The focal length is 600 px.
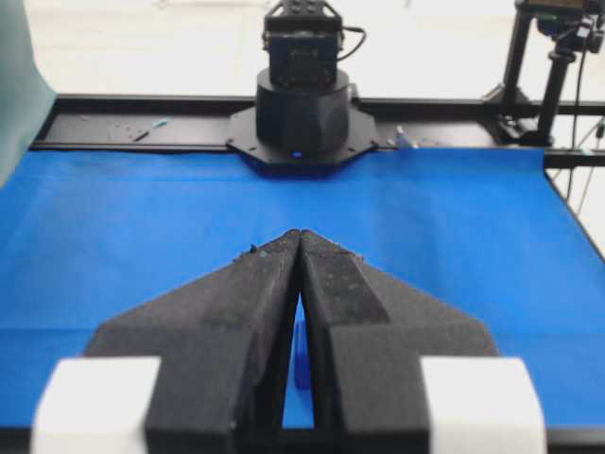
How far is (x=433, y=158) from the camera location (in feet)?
2.57

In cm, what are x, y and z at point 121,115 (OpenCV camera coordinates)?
(-26.4, -16.5, 93.0)

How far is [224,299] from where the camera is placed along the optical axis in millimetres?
106

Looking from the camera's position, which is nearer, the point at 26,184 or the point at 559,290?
the point at 559,290

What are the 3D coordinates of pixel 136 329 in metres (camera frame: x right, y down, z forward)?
(-0.023, 0.016, 0.088)

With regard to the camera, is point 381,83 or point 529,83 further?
point 381,83

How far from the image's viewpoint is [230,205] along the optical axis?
2.353 ft

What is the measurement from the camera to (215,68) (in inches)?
106.17

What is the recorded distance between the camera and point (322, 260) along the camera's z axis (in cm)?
13.1

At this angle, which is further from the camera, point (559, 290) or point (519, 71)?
point (519, 71)

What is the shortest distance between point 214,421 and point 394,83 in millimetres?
2339

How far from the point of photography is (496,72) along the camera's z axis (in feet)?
7.98

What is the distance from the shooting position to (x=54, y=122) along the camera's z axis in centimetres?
90.8

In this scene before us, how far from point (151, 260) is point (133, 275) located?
0.096 ft

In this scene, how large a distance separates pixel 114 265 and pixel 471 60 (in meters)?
2.28

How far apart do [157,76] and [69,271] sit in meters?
2.14

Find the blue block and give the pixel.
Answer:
[301,355]

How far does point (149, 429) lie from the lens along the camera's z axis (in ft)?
0.23
